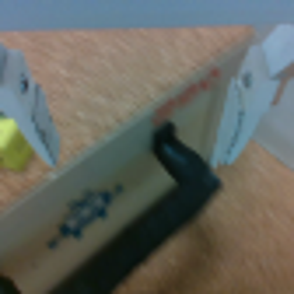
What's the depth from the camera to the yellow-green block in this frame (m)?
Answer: 0.248 metres
